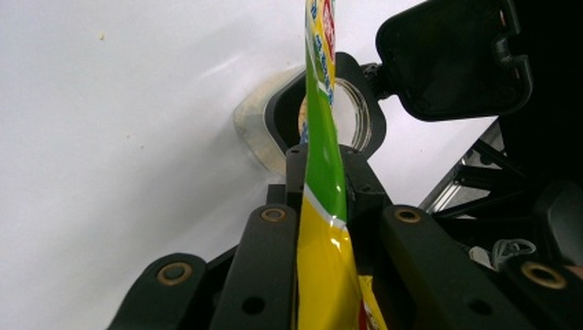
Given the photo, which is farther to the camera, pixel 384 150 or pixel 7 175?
pixel 384 150

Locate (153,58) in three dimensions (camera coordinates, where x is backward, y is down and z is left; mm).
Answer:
(-211, -76, 98)

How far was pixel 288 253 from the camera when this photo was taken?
64 millimetres

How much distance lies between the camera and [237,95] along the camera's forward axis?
242mm

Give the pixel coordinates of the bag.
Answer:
(323,206)

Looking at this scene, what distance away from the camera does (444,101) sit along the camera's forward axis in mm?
184

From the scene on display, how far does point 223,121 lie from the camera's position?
0.239m

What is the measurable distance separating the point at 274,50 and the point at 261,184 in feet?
0.379

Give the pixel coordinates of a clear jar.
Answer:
(354,116)

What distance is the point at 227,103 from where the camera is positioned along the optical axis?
239 millimetres

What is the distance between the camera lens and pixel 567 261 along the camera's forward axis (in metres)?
0.366

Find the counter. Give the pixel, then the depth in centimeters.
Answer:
[103, 138], 20.2 centimeters

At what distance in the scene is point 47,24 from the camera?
0.594 ft

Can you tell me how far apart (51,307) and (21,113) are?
0.421 ft

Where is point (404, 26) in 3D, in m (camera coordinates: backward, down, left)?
(-0.171, -0.080, -0.065)

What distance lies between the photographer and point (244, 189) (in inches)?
10.01

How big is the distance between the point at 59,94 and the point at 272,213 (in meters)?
0.189

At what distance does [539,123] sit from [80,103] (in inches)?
58.80

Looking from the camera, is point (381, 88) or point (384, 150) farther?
point (384, 150)

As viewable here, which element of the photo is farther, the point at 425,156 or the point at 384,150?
the point at 425,156
